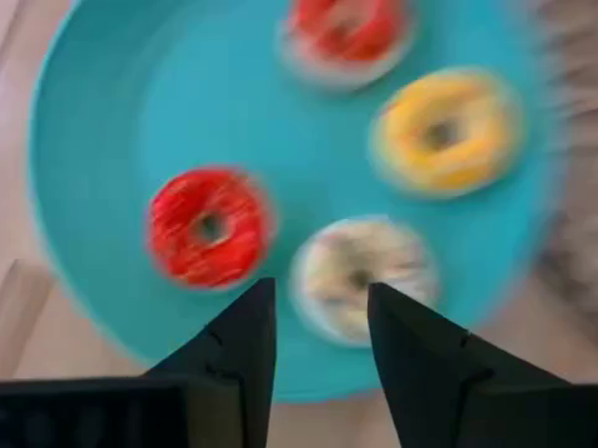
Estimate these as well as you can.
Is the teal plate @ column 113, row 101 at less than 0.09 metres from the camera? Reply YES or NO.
NO

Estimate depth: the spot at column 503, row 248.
The spot at column 503, row 248 has a depth from the camera of 0.153 metres.

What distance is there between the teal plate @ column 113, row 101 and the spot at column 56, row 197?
The actual distance between the teal plate @ column 113, row 101 and the spot at column 56, row 197 is close to 0.046 metres.

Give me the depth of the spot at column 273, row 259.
From the viewpoint of this photo, the spot at column 273, row 259 is 0.162 metres away.

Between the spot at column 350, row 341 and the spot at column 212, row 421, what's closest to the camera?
Depth-wise, of the spot at column 350, row 341 and the spot at column 212, row 421, the nearer is the spot at column 212, row 421.

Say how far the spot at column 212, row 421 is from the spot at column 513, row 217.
The straight-line distance between the spot at column 212, row 421 and the spot at column 513, row 217 is 0.145 metres.

